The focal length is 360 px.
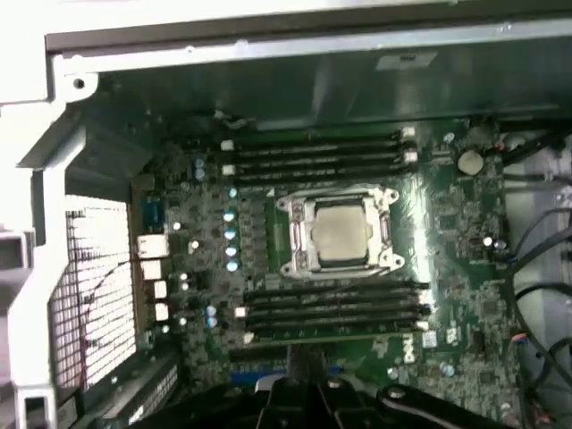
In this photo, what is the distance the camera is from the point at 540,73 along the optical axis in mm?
221

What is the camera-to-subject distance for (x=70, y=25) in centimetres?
15.4

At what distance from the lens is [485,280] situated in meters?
0.298

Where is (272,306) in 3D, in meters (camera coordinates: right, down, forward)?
(-0.011, 0.073, 0.297)

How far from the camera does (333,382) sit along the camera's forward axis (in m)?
0.111

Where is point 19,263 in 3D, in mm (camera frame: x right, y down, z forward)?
(-225, 37, 296)

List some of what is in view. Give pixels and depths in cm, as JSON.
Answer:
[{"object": "cpu", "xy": [341, 234], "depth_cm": 29.3}]

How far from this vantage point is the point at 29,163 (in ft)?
0.530

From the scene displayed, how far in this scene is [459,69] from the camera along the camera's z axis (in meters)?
0.207

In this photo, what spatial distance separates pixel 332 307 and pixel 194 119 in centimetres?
18.6

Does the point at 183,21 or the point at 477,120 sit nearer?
the point at 183,21

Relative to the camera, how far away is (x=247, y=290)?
0.983ft

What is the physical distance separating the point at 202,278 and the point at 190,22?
202 mm

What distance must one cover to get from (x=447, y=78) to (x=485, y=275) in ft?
0.563

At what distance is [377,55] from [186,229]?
201mm

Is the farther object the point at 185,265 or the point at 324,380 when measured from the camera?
the point at 185,265

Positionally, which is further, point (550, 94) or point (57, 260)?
point (550, 94)

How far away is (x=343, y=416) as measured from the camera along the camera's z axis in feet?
0.286
